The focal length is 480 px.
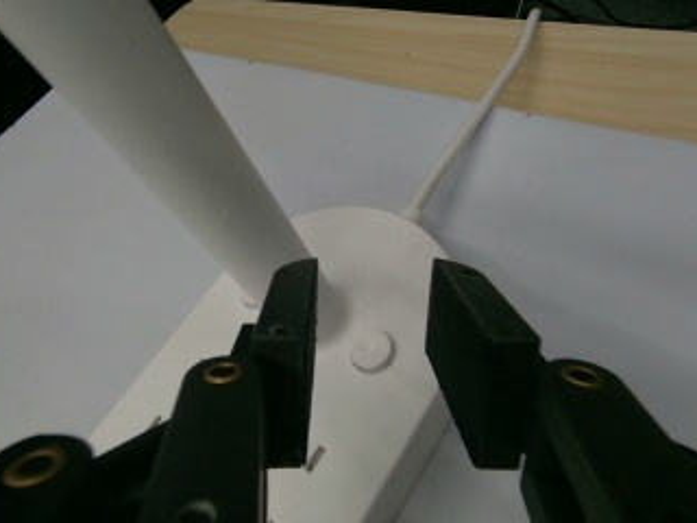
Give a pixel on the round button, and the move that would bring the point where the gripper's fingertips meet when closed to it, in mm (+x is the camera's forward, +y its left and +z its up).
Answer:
(371, 351), offset (36, -4, -22)

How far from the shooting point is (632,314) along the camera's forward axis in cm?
16.3

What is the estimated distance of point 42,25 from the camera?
67mm

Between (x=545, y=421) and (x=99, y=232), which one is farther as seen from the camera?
(x=99, y=232)

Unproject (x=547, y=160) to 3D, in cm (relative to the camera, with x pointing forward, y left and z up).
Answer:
(20.7, -8.5, 4.4)

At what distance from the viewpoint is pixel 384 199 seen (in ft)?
0.728

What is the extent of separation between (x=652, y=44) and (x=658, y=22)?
111.8 centimetres

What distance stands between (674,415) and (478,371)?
0.105 m

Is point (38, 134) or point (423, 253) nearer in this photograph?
point (423, 253)

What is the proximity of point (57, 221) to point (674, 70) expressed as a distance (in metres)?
0.358

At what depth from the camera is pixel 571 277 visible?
0.176m

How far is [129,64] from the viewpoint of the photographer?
0.075m

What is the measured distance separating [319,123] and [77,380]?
18.3cm

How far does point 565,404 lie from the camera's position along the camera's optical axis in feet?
0.206

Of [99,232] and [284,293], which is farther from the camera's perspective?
[99,232]

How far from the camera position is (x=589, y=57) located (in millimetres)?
252

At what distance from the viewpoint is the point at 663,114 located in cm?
22.1

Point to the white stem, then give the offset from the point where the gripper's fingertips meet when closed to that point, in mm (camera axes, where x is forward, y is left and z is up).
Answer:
(160, 131), offset (-28, 38, 30)

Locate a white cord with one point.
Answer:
[473, 120]

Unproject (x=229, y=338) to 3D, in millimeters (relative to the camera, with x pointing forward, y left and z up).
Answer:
(170, 43, -28)
